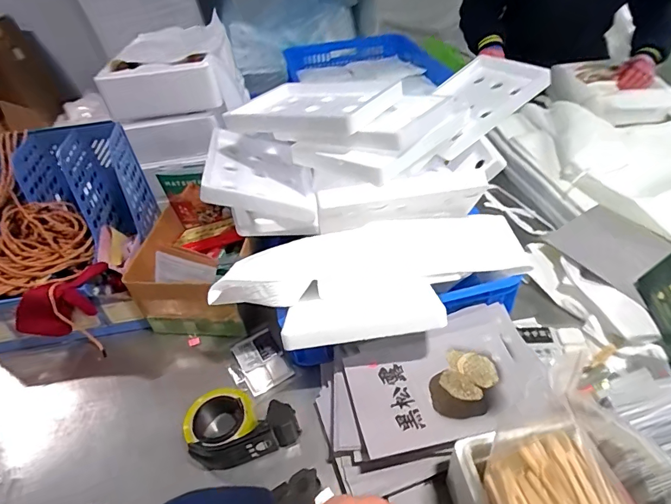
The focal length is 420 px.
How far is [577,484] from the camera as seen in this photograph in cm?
41.1

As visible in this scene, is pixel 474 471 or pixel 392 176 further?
pixel 392 176

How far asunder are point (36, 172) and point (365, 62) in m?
1.056

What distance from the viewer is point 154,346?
782 millimetres

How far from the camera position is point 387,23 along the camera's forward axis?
5.898 ft

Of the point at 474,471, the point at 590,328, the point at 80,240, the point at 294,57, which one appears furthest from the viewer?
the point at 294,57

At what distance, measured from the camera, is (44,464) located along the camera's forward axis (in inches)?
25.02

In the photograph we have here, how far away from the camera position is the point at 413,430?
547mm

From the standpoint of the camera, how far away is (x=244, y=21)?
1966 mm

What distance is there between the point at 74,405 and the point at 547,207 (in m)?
1.005

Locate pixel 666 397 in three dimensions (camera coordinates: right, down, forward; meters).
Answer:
(0.358, 0.157, 0.453)

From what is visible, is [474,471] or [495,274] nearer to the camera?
[474,471]

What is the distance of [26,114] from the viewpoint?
1.185m

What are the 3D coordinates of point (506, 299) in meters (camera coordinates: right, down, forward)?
(0.286, 0.079, 0.700)

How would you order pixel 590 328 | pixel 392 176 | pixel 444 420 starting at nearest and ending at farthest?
pixel 444 420, pixel 392 176, pixel 590 328

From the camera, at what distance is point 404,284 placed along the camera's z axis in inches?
24.26

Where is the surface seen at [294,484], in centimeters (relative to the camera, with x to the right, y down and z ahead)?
(-5.2, 29.3, 52.8)

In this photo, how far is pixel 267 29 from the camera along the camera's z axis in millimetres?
1946

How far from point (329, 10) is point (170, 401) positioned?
175.3cm

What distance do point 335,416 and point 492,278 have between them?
32.1 centimetres

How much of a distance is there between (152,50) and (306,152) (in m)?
0.557

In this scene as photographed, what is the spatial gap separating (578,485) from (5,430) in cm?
82.7
